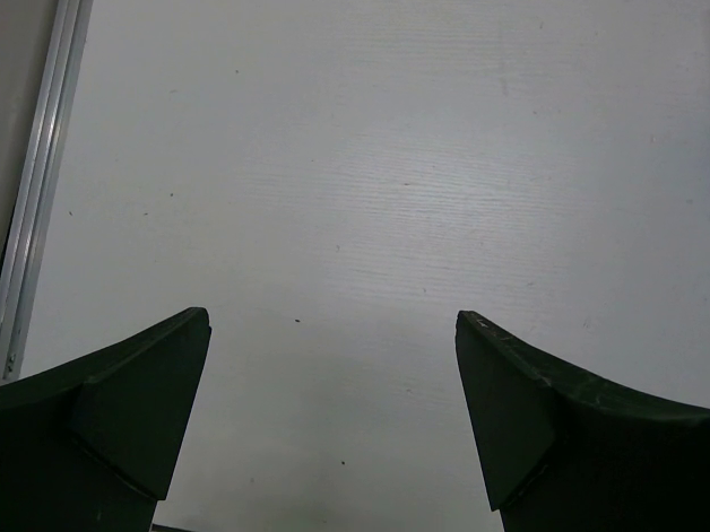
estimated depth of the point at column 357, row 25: 37.5 centimeters
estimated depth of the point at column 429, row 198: 35.5 centimeters
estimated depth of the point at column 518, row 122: 35.5 centimeters
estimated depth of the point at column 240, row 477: 34.3 centimeters
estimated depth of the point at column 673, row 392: 32.5 centimeters
